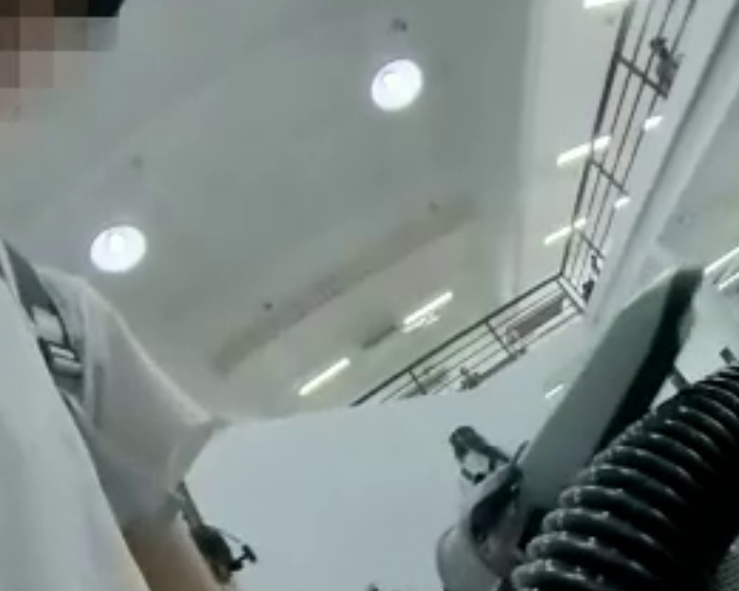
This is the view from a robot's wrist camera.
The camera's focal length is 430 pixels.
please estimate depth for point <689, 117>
278 centimetres
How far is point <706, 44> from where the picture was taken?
228 centimetres
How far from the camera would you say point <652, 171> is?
339 centimetres
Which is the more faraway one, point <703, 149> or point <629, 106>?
point <629, 106>
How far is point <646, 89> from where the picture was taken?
334 centimetres
